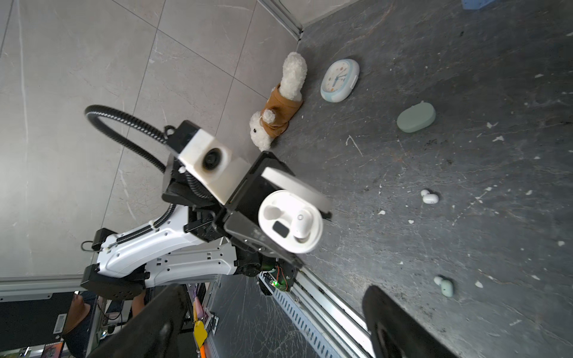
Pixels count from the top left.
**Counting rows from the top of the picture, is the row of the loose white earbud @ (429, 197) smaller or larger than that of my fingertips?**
Smaller.

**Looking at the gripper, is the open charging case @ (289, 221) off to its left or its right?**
right

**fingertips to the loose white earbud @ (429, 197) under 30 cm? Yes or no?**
No.

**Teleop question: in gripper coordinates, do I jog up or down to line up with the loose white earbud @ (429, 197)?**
Down.

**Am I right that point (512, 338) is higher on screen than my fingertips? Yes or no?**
No.

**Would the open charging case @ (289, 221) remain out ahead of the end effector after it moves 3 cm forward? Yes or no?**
Yes.

